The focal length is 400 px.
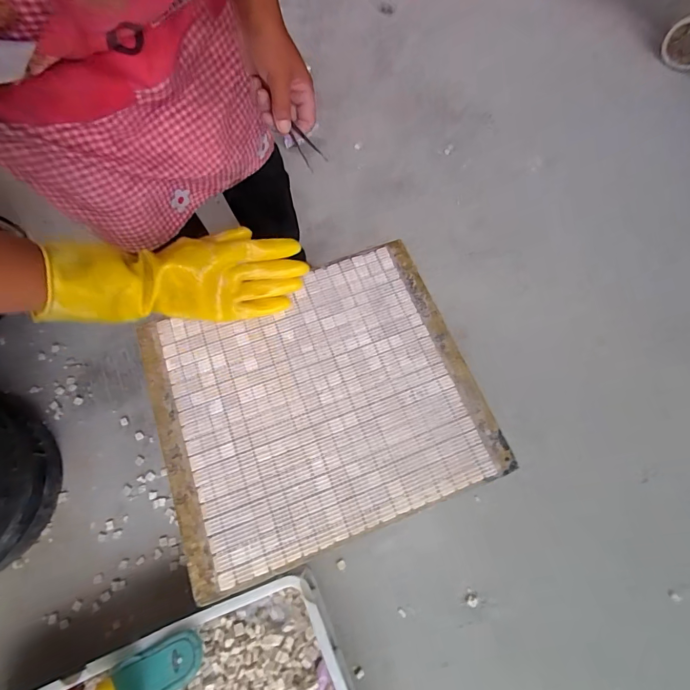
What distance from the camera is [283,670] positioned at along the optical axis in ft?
2.075

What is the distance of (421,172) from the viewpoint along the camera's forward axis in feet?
4.052

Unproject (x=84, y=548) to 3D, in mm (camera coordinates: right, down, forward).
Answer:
(-519, 405, 797)

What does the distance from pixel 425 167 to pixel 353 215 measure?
0.275 metres

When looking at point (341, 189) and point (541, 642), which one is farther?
point (341, 189)

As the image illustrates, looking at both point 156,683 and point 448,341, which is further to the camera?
point 156,683

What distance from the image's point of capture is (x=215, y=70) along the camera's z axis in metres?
0.512

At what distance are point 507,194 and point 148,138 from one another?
104.7cm

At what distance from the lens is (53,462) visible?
2.716 feet

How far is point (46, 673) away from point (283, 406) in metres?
0.747

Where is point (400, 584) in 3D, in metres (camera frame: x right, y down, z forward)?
(0.110, 0.478, 0.799)

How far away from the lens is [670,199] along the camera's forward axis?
1329 mm

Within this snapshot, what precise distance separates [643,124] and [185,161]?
59.94 inches

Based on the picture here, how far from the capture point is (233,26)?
492 mm

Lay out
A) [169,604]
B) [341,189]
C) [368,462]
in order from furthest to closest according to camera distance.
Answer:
1. [341,189]
2. [169,604]
3. [368,462]

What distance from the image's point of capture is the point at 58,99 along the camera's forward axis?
0.401 metres

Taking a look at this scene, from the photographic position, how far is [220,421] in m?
0.455

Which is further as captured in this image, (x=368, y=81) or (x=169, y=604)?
(x=368, y=81)

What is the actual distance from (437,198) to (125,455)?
42.24 inches

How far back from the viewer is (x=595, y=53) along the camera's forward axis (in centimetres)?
136.3

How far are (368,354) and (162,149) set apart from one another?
1.227 feet

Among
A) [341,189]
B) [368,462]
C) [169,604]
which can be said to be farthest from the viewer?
[341,189]

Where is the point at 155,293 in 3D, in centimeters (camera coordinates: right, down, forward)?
(-21.1, -5.7, 44.4)
